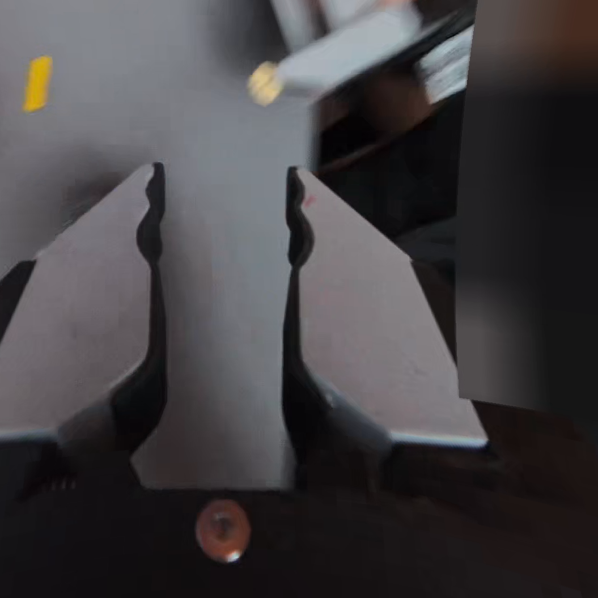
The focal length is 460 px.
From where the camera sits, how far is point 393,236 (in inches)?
13.92

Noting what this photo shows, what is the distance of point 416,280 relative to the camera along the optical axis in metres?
0.095

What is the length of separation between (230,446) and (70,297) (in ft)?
0.540

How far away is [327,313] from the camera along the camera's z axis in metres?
0.086

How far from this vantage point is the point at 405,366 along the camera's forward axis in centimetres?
7.9

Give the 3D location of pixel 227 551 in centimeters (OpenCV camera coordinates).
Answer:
(-0.9, 2.8, 5.8)

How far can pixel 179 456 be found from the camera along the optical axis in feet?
0.670

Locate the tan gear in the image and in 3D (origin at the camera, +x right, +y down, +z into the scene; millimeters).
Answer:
(265,84), at (-13, -81, 158)

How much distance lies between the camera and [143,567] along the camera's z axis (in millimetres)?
51

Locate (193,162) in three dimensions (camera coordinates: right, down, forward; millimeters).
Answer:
(-57, -74, 227)

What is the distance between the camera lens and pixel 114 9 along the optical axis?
0.624 feet

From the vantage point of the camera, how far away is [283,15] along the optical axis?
0.187 m
